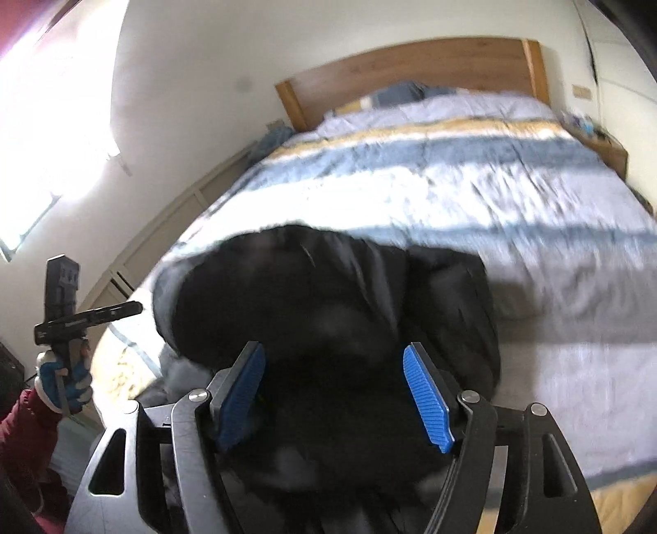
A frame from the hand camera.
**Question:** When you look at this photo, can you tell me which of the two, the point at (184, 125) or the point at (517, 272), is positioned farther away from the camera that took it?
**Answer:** The point at (184, 125).

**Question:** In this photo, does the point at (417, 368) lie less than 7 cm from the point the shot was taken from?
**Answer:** No.

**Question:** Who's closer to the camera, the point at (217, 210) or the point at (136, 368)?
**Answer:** The point at (136, 368).

